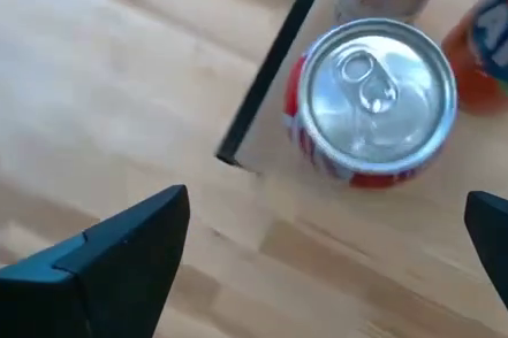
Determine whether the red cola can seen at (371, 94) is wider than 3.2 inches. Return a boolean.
False
